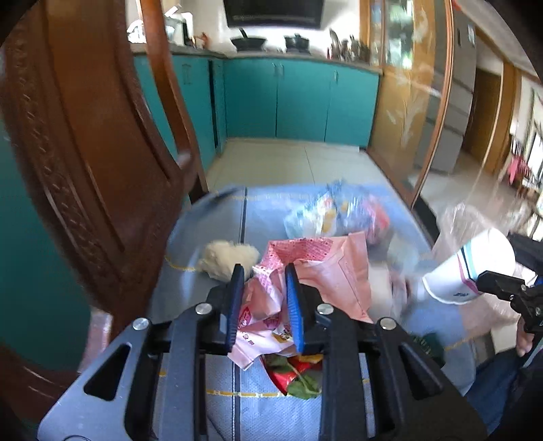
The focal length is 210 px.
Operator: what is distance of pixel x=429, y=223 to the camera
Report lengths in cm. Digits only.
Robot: 94.5
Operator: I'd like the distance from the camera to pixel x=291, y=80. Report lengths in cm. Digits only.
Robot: 133.4
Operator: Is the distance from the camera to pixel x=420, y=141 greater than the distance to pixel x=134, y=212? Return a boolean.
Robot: True
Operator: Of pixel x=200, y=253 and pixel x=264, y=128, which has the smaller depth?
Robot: pixel x=200, y=253
